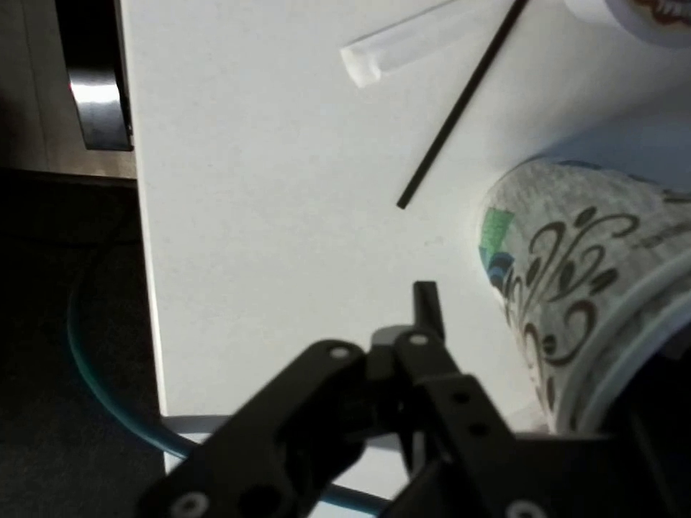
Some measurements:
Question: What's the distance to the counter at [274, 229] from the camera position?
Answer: 20.9 cm

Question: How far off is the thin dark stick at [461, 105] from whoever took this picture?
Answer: 18.9 cm

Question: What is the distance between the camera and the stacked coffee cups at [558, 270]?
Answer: 12.5 cm

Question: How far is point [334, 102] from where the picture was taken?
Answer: 18.9 cm

